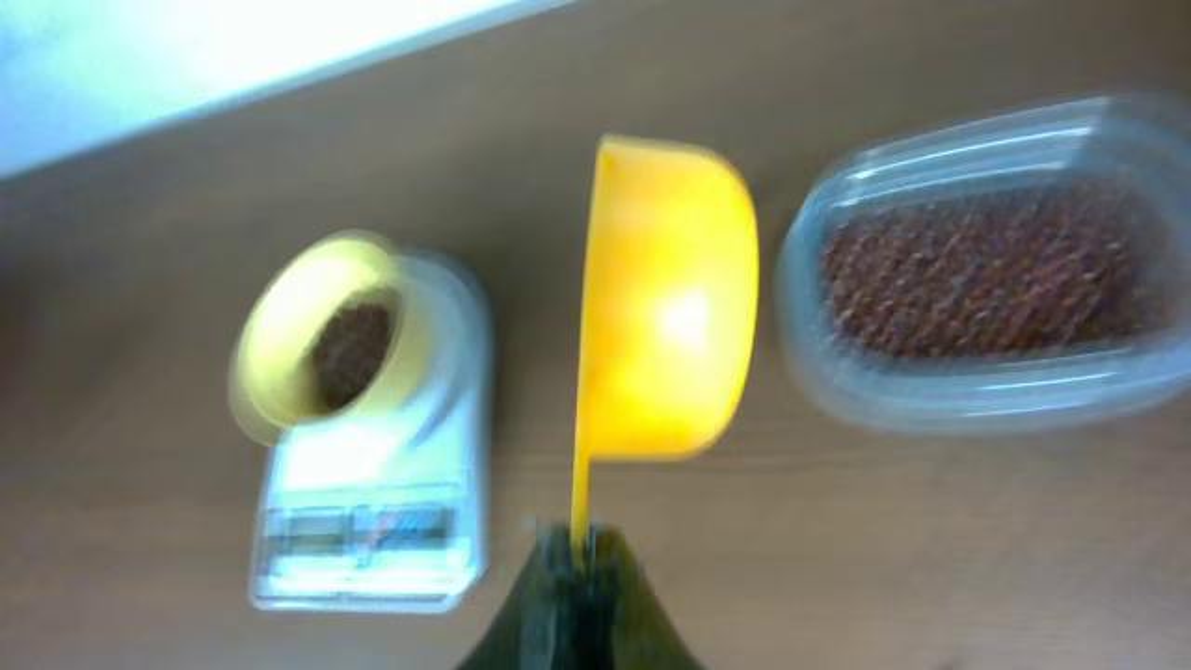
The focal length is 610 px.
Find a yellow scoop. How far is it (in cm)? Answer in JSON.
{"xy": [672, 229], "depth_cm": 9.9}
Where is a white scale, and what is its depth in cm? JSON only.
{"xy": [369, 546], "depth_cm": 37.3}
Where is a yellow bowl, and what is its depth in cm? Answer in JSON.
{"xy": [345, 270], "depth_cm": 39.5}
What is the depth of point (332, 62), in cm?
60.6
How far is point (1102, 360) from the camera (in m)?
0.236
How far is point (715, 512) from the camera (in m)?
0.327
